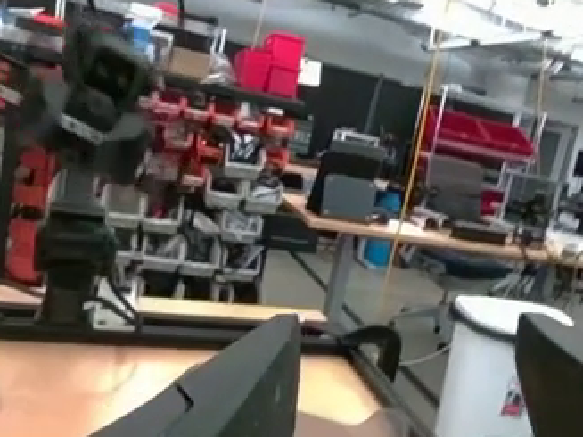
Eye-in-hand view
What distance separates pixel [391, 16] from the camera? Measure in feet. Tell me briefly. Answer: Estimated at 16.6 ft.
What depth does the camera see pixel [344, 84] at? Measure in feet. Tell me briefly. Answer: It's roughly 15.4 ft from the lens.
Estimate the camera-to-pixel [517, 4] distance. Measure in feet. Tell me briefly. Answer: Depth: 16.2 ft.
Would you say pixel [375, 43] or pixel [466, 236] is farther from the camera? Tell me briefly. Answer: I'd go with pixel [375, 43].
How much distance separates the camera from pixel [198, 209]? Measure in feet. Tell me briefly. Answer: 7.8 ft.
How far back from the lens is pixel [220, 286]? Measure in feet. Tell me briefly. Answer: 7.9 ft, roughly.
